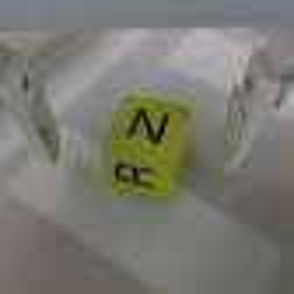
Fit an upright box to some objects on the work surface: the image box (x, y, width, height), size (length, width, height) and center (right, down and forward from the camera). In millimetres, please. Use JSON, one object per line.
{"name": "yellow letter cube", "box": [102, 98, 87, 102], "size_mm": [38, 37, 36], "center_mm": [1, 2, 187]}

